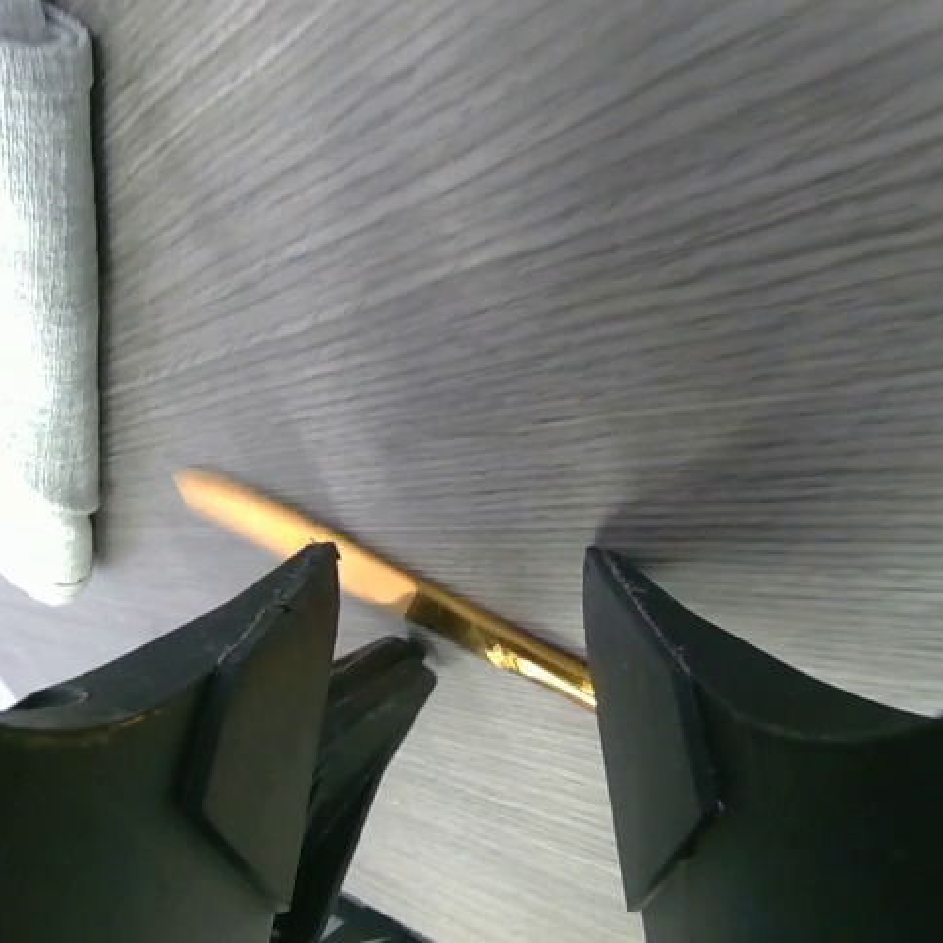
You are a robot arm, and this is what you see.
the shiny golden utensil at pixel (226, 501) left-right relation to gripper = left
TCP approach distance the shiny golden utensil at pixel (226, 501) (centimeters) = 6.1
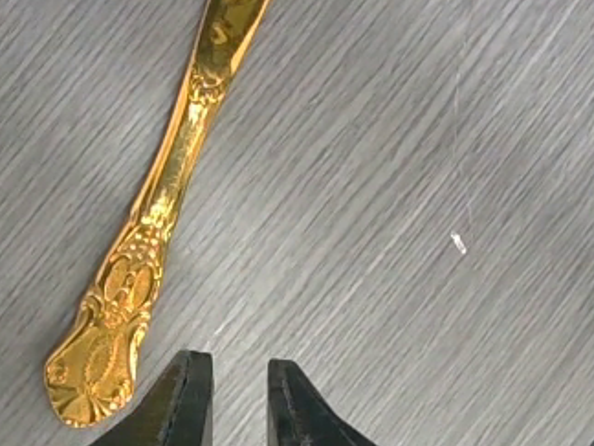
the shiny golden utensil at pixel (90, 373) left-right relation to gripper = left
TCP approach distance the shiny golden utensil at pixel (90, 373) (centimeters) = 3.1
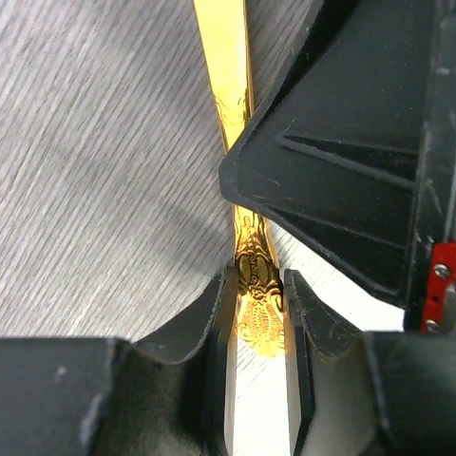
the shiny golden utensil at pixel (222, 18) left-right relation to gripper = left
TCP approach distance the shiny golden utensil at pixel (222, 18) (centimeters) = 3.9
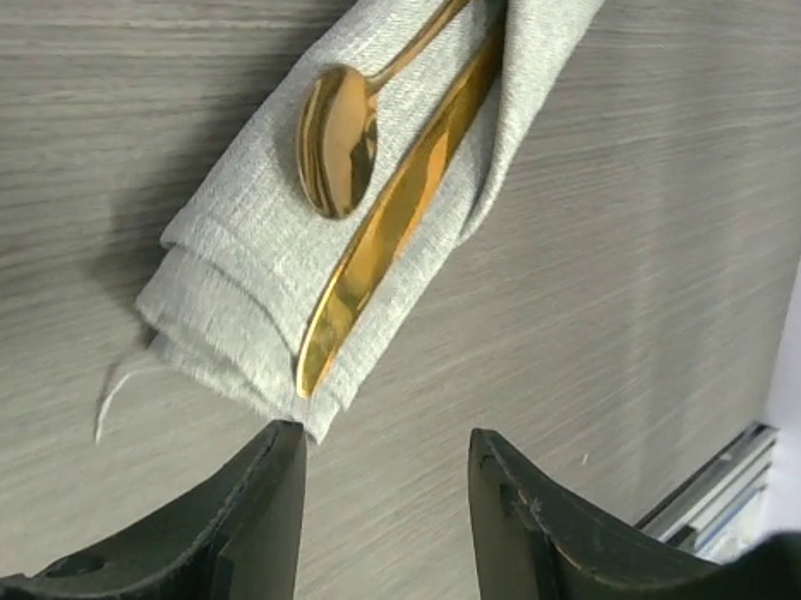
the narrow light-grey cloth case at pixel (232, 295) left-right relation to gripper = left
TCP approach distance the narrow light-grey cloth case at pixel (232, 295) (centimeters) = 4.9
